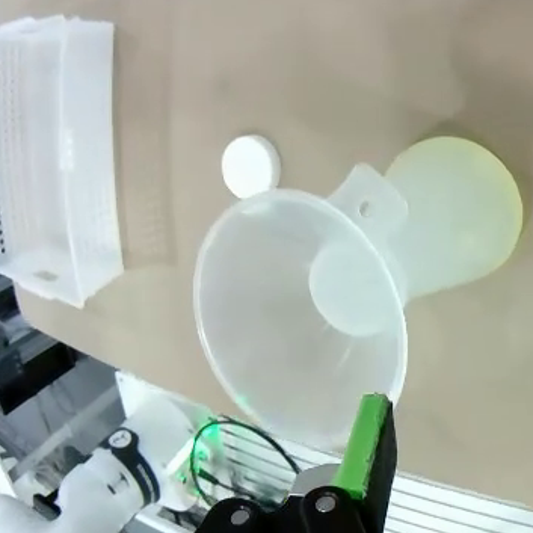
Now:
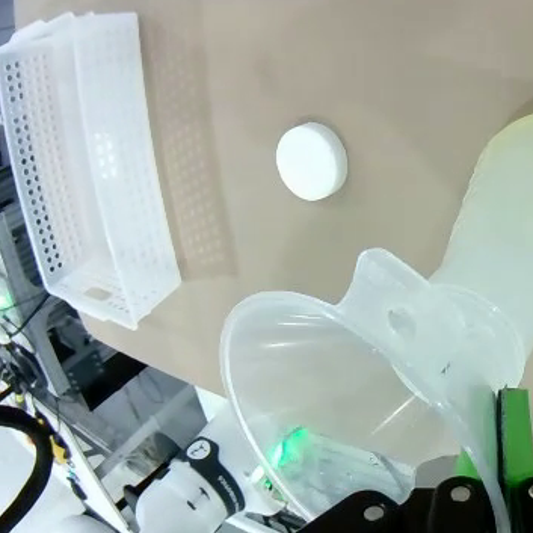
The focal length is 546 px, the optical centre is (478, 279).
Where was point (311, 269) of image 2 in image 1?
hidden
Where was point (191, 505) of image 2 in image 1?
[111, 488]
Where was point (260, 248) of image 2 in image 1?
[198, 241]
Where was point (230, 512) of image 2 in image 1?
[145, 501]
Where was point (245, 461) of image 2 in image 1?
[163, 452]
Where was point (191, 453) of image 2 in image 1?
[112, 442]
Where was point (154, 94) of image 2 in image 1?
[119, 98]
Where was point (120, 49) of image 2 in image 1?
[95, 54]
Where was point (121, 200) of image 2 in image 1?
[81, 188]
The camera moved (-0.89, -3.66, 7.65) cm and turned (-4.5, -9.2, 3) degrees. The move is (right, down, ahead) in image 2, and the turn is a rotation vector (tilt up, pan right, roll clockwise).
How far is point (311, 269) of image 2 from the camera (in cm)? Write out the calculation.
In image 1: hidden, so can't triangulate
Depth by eye ≈ 41.2 cm
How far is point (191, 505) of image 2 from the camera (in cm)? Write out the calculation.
In image 1: (111, 488)
Lens distortion: too large to triangulate
Depth by eye ≈ 60.6 cm
